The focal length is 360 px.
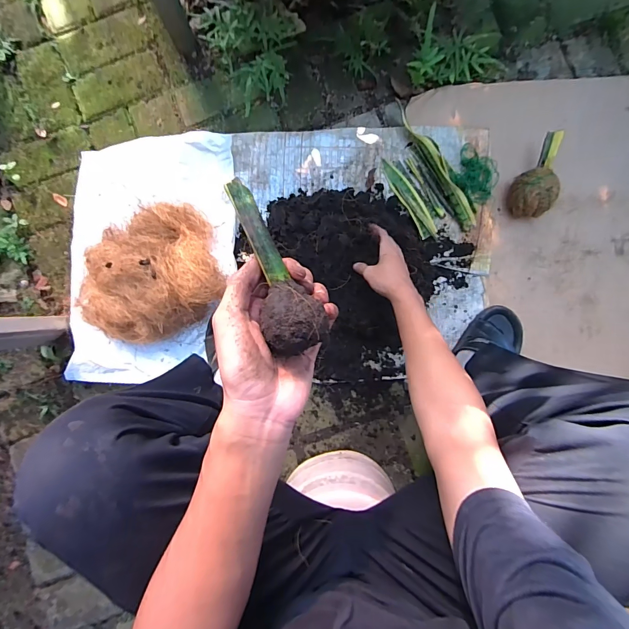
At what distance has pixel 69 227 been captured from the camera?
796 millimetres

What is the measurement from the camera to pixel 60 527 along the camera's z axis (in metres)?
0.26

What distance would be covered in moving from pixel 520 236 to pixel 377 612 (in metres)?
0.72

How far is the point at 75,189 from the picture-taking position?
2.586 feet

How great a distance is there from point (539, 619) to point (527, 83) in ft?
2.99

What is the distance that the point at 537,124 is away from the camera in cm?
76.6

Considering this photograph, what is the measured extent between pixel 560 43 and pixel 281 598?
1143 millimetres

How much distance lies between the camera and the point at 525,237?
0.77m

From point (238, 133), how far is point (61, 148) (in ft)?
1.34

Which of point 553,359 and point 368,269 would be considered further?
point 553,359

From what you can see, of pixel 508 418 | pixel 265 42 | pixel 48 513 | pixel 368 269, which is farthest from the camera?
pixel 265 42

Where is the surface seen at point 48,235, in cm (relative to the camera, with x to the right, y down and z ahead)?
(-59.4, -17.6, 80.0)

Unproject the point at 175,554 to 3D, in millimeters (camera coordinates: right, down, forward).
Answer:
(-106, 185, 275)

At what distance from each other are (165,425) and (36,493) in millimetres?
110

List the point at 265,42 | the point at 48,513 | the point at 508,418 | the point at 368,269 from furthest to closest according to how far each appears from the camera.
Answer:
the point at 265,42, the point at 368,269, the point at 508,418, the point at 48,513

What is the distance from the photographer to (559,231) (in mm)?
768

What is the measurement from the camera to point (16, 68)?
2.668 feet

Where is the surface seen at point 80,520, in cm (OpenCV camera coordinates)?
(-16.8, 14.8, 25.8)

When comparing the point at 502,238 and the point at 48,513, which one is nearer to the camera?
the point at 48,513

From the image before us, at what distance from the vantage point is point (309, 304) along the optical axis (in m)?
0.25

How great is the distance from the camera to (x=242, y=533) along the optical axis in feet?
0.88

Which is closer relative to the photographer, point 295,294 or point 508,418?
point 295,294

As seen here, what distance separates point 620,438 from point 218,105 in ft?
2.94
